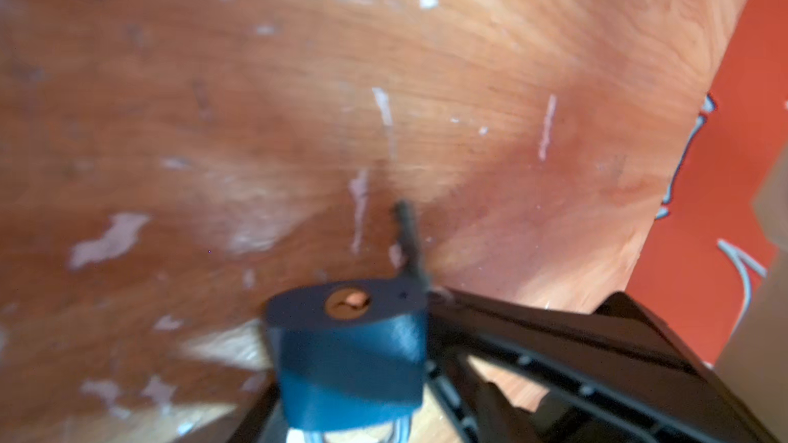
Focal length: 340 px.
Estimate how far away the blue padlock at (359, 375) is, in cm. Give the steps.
Physical span ≈ 3.6 cm
Endpoints: (279, 385), (424, 368)
Span in pixels = √((424 − 279)² + (385 − 368)²) = 146 px
Distance from the camera = focal length × physical span / span in pixels = 340 × 3.6 / 146 = 8.4 cm
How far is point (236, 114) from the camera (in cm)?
6.4
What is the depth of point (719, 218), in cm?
44.3
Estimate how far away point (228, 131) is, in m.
0.065
